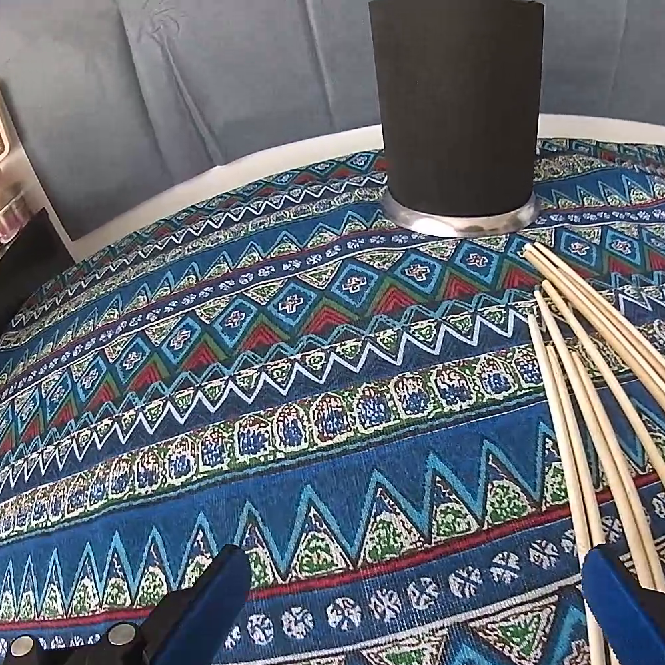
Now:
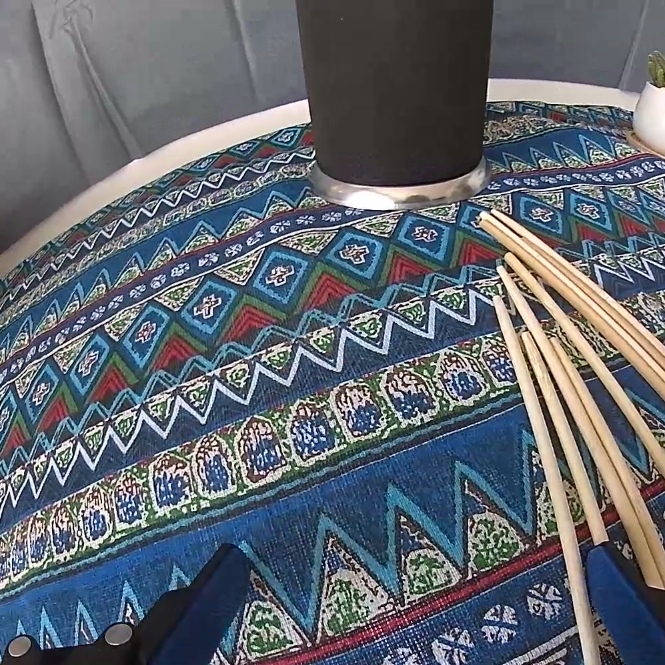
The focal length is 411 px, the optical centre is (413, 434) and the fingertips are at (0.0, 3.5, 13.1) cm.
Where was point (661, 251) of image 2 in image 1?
out of view
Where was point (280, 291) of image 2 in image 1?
[354, 297]
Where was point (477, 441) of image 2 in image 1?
[503, 426]
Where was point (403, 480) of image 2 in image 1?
[441, 450]
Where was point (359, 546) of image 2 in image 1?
[401, 495]
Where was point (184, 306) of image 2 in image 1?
[270, 302]
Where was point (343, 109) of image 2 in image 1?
[411, 142]
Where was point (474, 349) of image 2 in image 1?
[508, 356]
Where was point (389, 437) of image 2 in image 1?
[433, 417]
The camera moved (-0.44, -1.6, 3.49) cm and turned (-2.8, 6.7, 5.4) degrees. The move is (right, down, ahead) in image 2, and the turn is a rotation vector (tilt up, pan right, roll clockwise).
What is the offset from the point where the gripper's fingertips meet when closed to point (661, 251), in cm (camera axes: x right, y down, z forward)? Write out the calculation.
Same point in image 1: out of view, so can't triangulate
Depth by eye ≈ 18.6 cm
Right of the camera ≈ 14.1 cm
Down from the camera ≈ -10.4 cm
Offset = (right, down, depth) - fingertips = (14.1, -10.4, 18.6) - (0.0, 3.5, 13.1) = (14.1, -13.9, 5.5) cm
Between the fingers? no
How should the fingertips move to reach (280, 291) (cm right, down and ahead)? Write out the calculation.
Same point in image 1: (354, 297)
Lens distortion: too large to triangulate
Depth by eye ≈ 16.6 cm
Right of the camera ≈ -5.9 cm
Down from the camera ≈ -6.3 cm
Offset = (right, down, depth) - fingertips = (-5.9, -6.3, 16.6) - (0.0, 3.5, 13.1) = (-5.9, -9.8, 3.5) cm
Between the fingers? no
